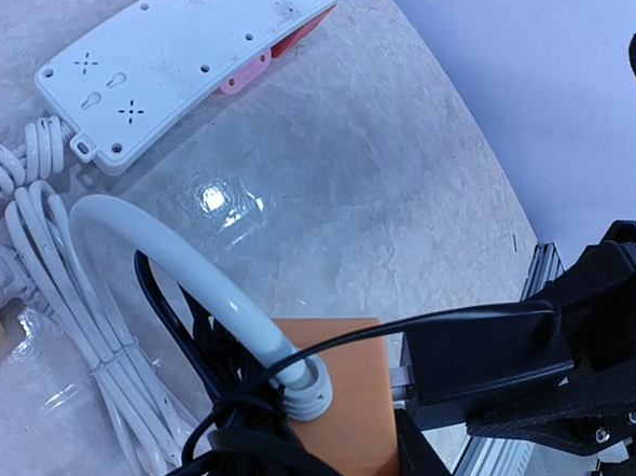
- Which sits further from the lens, the point at (614,400) or the point at (95,245)?
A) the point at (614,400) B) the point at (95,245)
- B) the point at (95,245)
- Find the distance between the point at (64,407) and the camera.
A) 0.05 m B) 0.11 m C) 0.08 m D) 0.16 m
- D) 0.16 m
- Give an estimate of the distance between the point at (607,377) and the point at (95,245).
A) 0.53 m B) 0.25 m
- B) 0.25 m
- How far from the camera would you say the point at (607,377) is?
A) 0.09 m B) 0.18 m
- A) 0.09 m
- At what distance from the camera does the point at (602,97) appear?
A) 0.48 m B) 0.30 m
- A) 0.48 m
